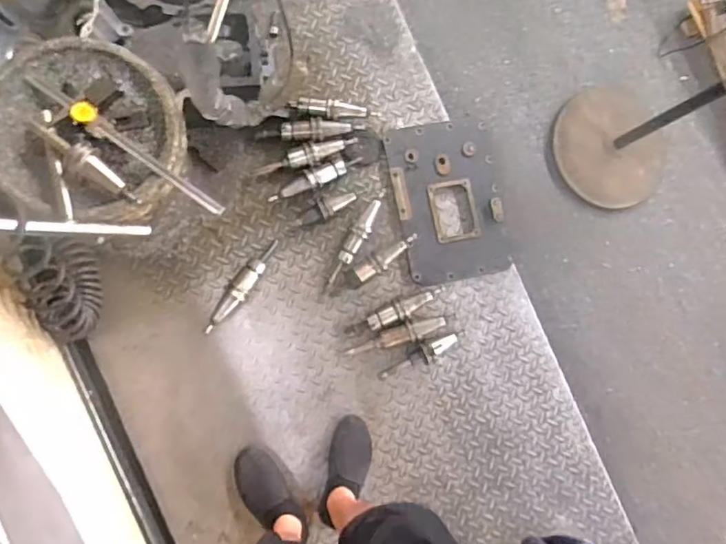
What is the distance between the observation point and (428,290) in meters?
1.267

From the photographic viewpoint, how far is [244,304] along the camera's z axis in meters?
1.216

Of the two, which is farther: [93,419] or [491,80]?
[491,80]

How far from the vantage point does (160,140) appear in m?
0.909

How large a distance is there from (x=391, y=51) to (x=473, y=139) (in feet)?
0.961

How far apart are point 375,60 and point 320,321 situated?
63.7 centimetres

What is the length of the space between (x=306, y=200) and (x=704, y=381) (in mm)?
1314

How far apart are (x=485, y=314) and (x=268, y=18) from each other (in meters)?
0.854

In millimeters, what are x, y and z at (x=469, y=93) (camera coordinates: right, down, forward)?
(319, -535, 1644)

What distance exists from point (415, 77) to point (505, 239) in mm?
445

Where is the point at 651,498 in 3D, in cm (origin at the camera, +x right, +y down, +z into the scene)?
(83.9, 66.0, 159.8)

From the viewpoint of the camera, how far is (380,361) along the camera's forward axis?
123.4 cm

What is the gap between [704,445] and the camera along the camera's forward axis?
1.631m

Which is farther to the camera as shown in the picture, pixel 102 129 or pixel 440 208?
pixel 440 208

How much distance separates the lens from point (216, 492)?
1.184 m

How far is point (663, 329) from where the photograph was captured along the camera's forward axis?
5.395ft

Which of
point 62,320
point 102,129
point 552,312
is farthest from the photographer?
point 552,312

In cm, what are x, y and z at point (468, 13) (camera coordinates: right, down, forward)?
(31.5, -77.6, 164.7)

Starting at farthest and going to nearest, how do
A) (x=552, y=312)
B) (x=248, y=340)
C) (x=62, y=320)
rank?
(x=552, y=312) > (x=248, y=340) > (x=62, y=320)

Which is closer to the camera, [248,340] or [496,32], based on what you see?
[248,340]

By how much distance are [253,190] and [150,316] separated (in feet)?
1.173

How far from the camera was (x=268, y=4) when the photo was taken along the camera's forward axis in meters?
1.258

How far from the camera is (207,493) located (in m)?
1.180
